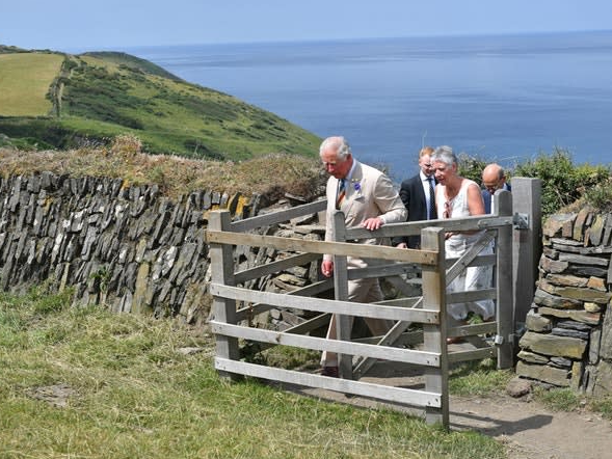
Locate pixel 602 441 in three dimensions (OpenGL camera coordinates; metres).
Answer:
(2.37, -1.70, -7.39)

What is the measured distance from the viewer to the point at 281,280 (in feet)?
32.6

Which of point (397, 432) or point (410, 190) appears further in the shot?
point (410, 190)

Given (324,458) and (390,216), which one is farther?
(390,216)

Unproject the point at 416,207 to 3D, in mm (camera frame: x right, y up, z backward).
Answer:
(1170, 237, -9808)

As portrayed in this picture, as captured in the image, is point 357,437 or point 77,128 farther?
point 77,128

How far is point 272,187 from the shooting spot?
37.6ft

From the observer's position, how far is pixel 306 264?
32.3 feet

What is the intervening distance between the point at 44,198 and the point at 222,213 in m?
5.82

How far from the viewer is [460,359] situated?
8.91 metres

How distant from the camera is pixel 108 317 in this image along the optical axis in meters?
11.2

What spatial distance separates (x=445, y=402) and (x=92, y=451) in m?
2.78

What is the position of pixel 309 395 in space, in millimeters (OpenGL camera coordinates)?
(29, -1543, -8602)

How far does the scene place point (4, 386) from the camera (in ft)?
28.0

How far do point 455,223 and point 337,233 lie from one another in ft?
3.90

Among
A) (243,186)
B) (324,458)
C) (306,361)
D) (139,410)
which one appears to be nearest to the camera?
(324,458)

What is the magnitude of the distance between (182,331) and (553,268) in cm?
430

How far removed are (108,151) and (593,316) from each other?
8493mm

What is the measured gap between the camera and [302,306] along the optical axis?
26.2ft

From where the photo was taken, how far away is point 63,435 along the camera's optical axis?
7220mm

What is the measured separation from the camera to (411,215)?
984 cm

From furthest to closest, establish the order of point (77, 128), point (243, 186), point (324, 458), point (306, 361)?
point (77, 128) → point (243, 186) → point (306, 361) → point (324, 458)

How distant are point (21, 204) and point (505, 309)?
8.03 meters
